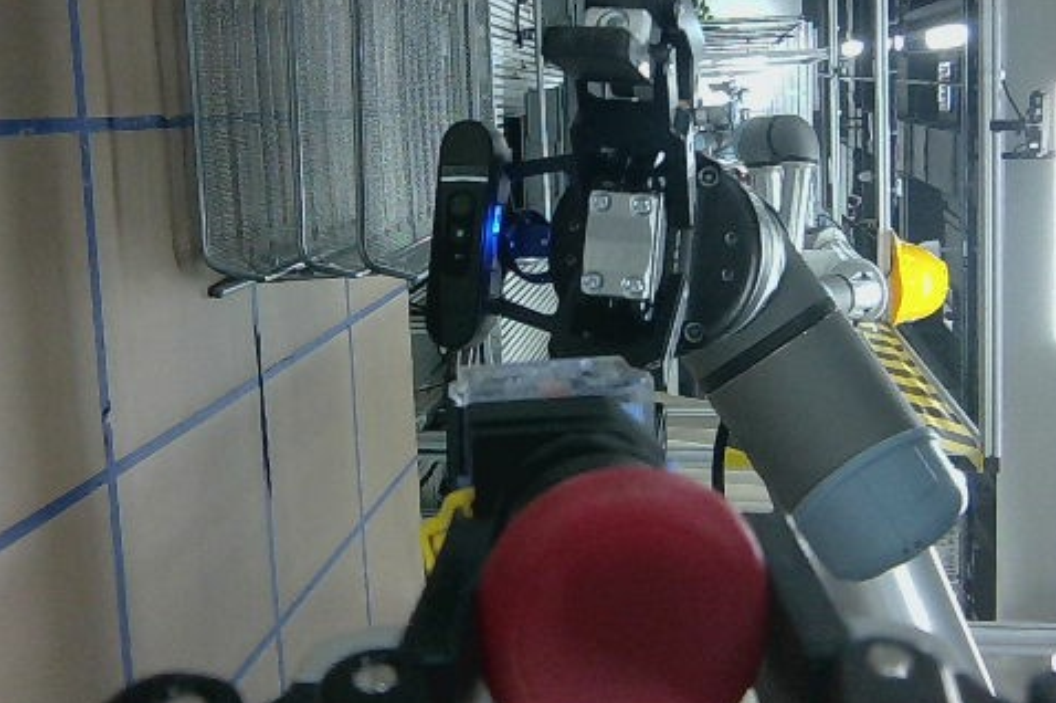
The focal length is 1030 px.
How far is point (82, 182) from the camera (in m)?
0.67
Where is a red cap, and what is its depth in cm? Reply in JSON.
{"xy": [626, 597], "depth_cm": 12.5}
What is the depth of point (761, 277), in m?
0.33
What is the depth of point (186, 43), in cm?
81.0
